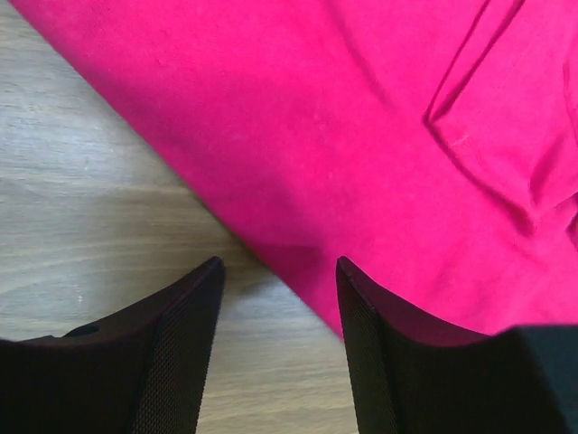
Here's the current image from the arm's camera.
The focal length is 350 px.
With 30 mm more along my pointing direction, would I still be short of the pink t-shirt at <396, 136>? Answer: yes
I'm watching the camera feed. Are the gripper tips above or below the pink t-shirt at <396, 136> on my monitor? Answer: below
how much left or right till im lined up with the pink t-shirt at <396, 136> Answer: 2.1 in right
